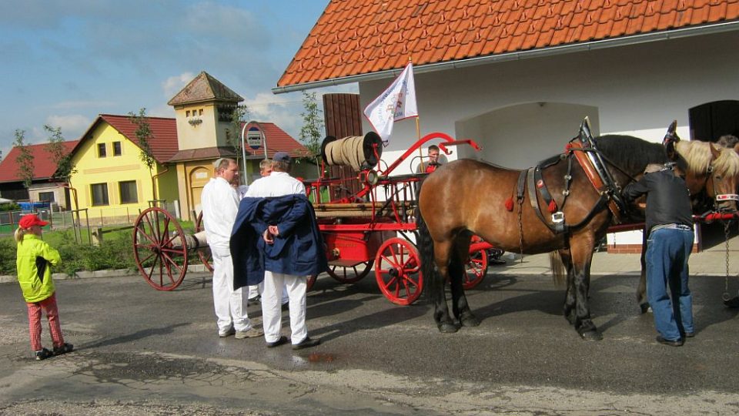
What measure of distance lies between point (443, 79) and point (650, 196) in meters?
6.82

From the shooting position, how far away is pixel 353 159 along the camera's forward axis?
8.88m

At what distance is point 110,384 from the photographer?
5863 millimetres

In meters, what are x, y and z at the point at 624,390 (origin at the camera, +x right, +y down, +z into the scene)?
(1.76, 1.26, 4.85)

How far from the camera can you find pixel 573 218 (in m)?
6.18

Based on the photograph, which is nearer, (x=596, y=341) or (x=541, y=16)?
(x=596, y=341)

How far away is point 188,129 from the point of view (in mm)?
36562

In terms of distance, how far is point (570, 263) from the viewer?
6875 mm

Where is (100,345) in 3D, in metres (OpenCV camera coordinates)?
(-2.82, 1.44, 7.37)

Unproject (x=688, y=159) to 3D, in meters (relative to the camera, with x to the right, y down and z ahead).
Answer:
(2.73, -0.42, 6.02)

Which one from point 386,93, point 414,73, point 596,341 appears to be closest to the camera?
point 596,341

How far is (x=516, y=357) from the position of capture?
5859mm

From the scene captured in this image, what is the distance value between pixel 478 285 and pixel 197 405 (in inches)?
193

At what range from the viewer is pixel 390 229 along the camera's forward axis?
8.35 m

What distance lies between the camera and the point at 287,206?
6523mm

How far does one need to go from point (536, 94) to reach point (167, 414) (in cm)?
836

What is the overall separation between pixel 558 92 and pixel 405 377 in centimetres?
714

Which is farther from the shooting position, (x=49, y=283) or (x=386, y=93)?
(x=386, y=93)

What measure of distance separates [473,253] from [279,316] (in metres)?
3.23

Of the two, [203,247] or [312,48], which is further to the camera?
[312,48]

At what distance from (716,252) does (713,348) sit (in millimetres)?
5575

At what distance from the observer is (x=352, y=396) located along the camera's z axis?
17.0 feet

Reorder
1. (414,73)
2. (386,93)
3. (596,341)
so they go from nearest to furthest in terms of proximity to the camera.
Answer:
(596,341) < (386,93) < (414,73)
